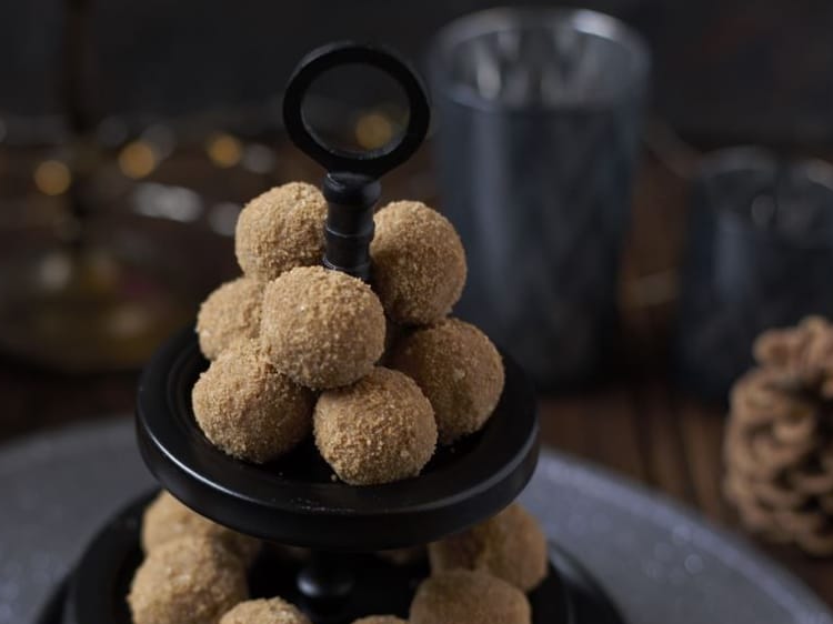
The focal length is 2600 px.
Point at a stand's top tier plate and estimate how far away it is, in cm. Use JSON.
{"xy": [311, 480], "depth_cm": 60.8}
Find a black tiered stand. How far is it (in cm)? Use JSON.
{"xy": [334, 584], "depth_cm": 65.0}
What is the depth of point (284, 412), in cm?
60.4
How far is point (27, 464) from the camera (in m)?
0.797
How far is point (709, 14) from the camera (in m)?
0.998
